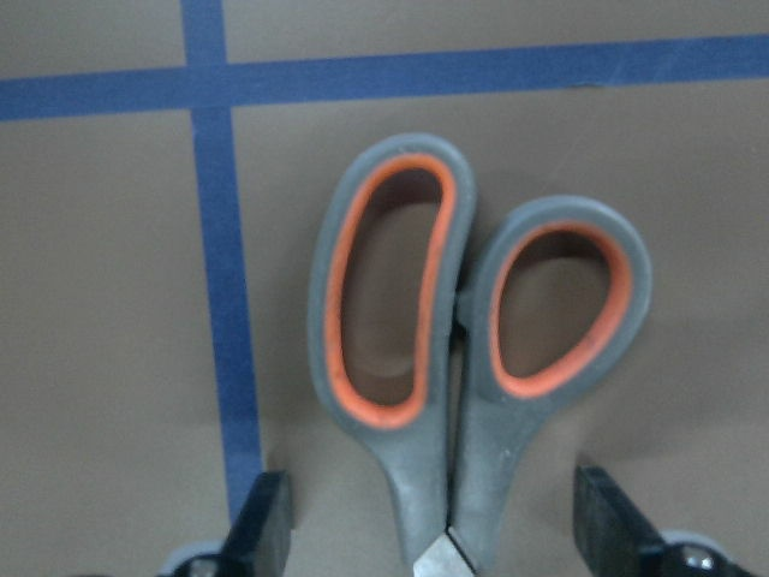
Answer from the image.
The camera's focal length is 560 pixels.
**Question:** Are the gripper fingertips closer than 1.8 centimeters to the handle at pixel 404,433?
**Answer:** no

